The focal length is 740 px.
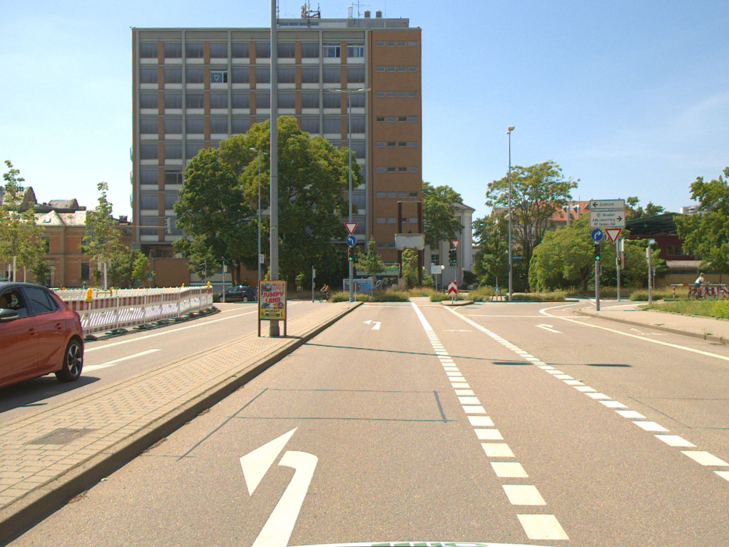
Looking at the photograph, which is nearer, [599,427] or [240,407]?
[599,427]

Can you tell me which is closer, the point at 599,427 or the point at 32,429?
the point at 32,429

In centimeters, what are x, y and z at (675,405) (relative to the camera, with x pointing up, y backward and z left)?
(-161, -926, -396)

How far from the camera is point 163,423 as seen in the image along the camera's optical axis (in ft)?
23.9

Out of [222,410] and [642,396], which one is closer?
[222,410]

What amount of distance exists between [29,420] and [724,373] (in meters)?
11.0

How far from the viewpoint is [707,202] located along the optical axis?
7545cm

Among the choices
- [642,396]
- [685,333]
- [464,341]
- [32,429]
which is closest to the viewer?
[32,429]

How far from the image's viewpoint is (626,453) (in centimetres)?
663

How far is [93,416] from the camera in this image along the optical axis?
7.48m

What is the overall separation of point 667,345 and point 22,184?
24.0m

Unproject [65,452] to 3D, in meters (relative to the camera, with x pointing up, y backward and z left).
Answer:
(-1.36, -5.96, 2.38)

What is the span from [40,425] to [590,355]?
11593 millimetres

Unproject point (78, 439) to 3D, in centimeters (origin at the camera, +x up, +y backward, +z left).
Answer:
(-137, -650, 249)

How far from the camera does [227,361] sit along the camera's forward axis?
40.9 ft

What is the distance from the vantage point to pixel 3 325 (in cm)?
926

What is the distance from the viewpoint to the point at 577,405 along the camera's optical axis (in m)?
9.25

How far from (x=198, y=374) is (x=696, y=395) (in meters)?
7.04

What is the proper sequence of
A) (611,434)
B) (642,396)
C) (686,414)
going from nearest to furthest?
(611,434) < (686,414) < (642,396)

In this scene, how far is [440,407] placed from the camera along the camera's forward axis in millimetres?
8866

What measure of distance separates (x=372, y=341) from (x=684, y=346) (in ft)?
25.4

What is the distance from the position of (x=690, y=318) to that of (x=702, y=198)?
55354mm

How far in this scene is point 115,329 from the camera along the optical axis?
2194 centimetres
